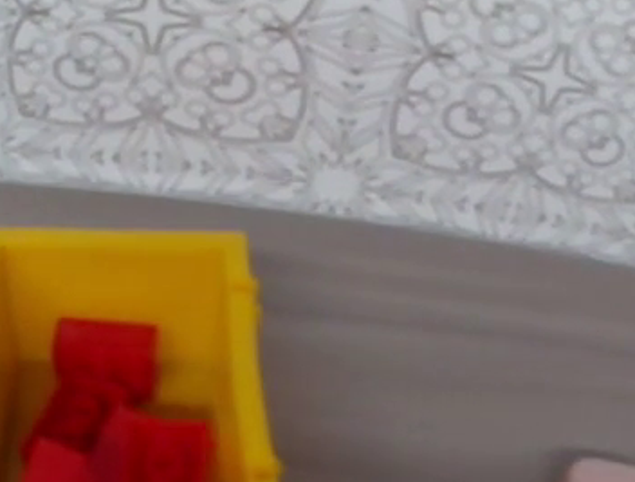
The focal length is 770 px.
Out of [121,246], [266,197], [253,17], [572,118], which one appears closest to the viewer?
[121,246]

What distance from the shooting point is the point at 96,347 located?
1.073 feet

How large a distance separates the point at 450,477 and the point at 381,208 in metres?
0.214

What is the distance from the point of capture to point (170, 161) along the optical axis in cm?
49.2

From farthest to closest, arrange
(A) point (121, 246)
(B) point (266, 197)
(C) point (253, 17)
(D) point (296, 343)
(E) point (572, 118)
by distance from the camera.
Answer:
(B) point (266, 197) > (E) point (572, 118) > (C) point (253, 17) > (D) point (296, 343) > (A) point (121, 246)

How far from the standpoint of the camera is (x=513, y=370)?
1.325 ft

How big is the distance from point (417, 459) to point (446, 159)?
0.210 metres

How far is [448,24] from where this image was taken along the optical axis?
42.5 cm

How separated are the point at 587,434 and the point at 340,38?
10.31 inches

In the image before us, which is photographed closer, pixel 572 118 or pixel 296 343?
pixel 296 343

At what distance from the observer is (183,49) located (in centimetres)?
44.2

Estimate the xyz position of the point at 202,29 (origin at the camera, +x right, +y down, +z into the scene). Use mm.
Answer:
(-65, -126, 432)

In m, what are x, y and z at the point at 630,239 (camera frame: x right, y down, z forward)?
(0.230, -0.007, 0.518)

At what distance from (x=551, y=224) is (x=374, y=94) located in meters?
0.160

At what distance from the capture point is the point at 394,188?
19.73 inches

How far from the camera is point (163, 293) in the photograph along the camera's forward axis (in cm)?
33.6

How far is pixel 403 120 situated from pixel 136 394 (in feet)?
0.791

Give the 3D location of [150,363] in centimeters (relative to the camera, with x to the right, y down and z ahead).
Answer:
(-7.6, 5.5, 33.6)

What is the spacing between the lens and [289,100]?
46.2 centimetres

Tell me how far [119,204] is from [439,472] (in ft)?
0.823

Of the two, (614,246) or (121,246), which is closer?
(121,246)

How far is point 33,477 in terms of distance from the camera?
0.243 metres

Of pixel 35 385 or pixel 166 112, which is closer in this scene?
pixel 35 385
